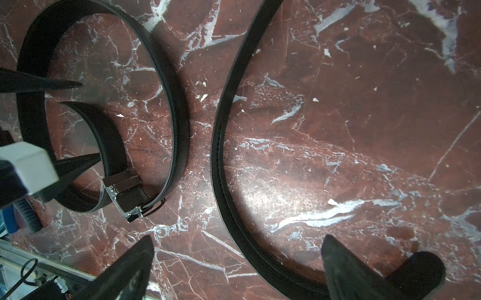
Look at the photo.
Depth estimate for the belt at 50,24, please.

0.243 m

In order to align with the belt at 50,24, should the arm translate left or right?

left

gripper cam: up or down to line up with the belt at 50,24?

up

